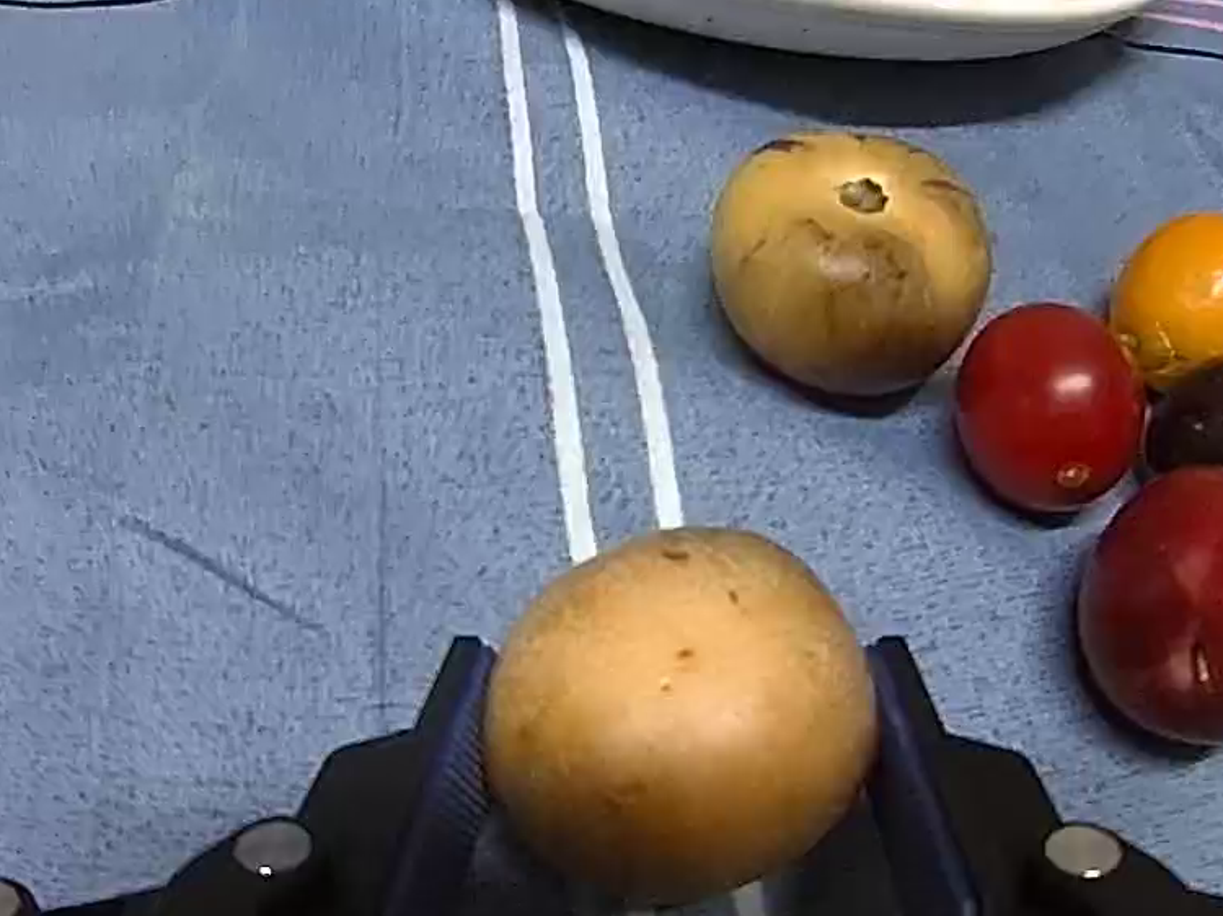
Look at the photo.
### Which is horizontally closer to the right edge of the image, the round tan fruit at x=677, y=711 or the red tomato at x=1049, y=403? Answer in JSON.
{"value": "the red tomato"}

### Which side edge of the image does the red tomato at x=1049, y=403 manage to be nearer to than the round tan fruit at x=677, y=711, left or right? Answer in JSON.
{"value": "right"}

